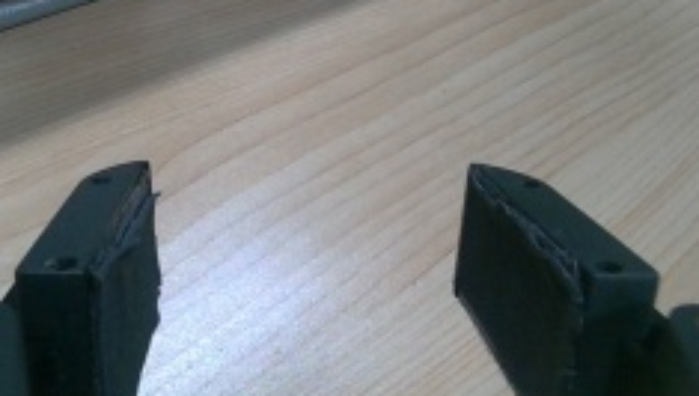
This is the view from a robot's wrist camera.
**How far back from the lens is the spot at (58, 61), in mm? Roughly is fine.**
The spot at (58, 61) sits about 204 millimetres away.

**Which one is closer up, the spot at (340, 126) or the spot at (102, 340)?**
The spot at (102, 340).

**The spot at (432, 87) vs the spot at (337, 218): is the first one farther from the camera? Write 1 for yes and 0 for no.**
1

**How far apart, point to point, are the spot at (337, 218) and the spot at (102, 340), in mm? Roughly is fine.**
Around 130 millimetres.

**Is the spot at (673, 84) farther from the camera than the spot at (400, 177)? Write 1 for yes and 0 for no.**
1

